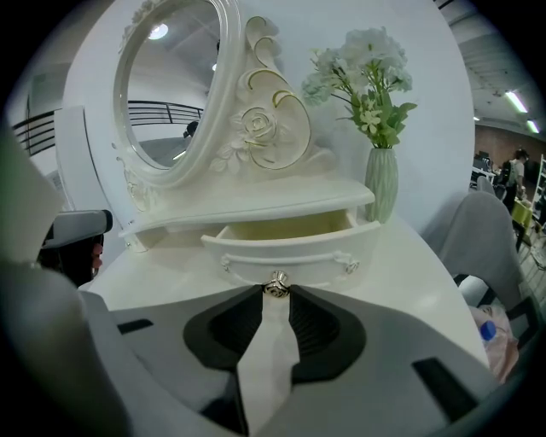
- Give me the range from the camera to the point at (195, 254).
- ~253 millimetres
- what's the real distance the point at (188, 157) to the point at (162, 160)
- ~168 millimetres
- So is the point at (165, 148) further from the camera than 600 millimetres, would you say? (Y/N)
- N
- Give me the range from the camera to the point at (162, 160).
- ~298 millimetres
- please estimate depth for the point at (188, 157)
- ~239 millimetres
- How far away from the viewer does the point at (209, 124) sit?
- ~196 millimetres
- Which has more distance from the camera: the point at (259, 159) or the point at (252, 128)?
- the point at (259, 159)
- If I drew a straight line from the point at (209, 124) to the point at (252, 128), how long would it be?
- ~91 millimetres
